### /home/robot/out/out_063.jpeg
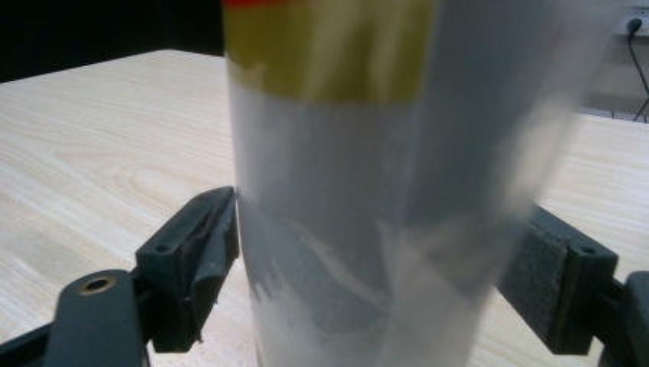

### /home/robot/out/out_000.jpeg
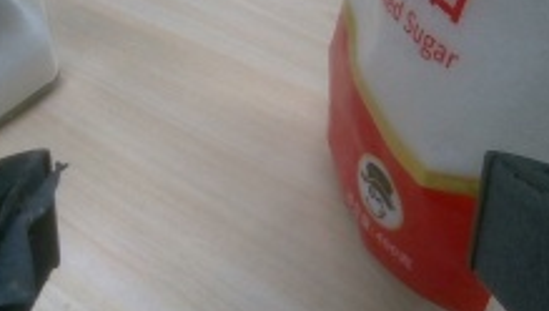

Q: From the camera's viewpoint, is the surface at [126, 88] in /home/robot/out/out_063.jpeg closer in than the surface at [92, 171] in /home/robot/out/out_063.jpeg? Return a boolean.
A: false
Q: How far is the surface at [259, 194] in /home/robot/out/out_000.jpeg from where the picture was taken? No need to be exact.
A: roughly 21 centimeters
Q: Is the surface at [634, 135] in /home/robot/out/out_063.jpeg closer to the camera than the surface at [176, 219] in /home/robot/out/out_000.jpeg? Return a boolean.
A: false
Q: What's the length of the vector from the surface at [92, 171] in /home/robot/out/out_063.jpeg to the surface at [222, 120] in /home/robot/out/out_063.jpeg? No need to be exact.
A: roughly 14 centimeters
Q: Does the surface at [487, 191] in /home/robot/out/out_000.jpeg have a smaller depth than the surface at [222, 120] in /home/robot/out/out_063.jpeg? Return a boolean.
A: true
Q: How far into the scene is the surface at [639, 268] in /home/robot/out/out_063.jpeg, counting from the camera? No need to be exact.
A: roughly 20 centimeters
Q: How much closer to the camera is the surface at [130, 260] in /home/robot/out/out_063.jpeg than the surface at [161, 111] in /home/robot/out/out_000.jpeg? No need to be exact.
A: 4 centimeters
